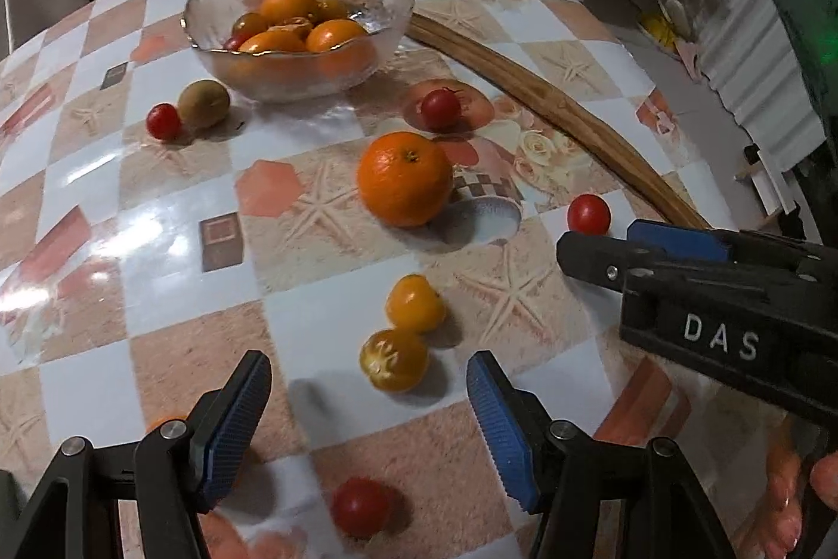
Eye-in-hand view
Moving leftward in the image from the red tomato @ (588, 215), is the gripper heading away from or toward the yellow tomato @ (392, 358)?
toward
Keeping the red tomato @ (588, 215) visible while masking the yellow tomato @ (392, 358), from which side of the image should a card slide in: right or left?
left
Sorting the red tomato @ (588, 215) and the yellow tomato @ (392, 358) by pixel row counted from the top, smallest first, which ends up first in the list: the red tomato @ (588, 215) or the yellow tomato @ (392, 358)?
the red tomato
